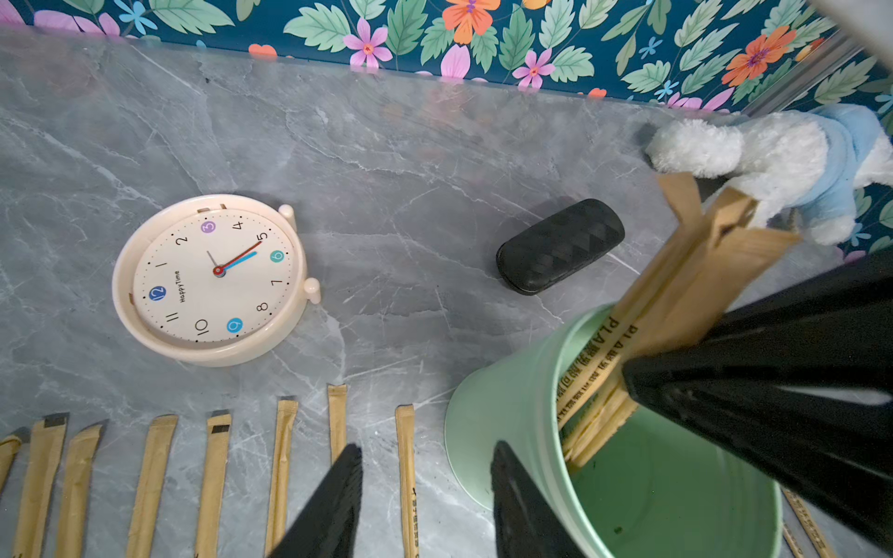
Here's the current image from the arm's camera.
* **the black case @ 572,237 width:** 5.8 cm
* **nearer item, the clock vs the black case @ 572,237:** the clock
